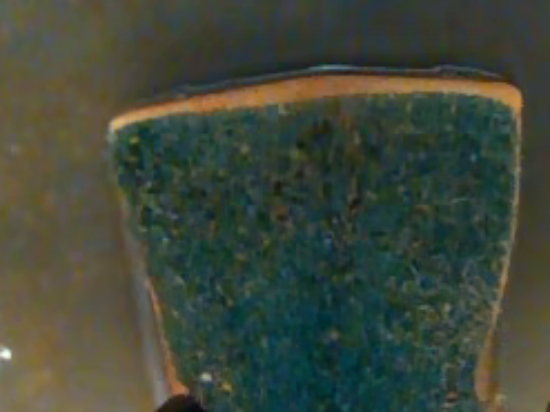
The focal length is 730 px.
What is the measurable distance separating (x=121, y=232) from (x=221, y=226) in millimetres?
34

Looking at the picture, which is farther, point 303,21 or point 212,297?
point 303,21

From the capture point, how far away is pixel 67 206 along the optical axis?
118 millimetres

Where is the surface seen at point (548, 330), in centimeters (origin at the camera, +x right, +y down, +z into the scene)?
(4.6, 2.1, 11.6)

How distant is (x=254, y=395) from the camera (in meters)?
0.090

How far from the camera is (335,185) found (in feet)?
0.284

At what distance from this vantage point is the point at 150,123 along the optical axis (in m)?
0.089

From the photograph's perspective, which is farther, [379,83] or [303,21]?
[303,21]

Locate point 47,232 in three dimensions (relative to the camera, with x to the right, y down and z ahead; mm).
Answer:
(-35, 4, 118)

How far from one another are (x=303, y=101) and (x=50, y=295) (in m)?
0.057

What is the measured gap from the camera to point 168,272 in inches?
3.54

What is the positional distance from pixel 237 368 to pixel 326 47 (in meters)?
0.051

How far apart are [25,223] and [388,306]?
2.41 inches

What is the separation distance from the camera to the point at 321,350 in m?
0.089

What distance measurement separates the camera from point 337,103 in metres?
0.086

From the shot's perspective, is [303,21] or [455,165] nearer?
[455,165]

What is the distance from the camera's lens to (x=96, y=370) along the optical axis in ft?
0.398

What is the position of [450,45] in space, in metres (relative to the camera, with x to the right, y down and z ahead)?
(0.028, -0.025, 0.111)

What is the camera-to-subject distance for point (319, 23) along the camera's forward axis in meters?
0.112

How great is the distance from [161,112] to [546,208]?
0.207ft
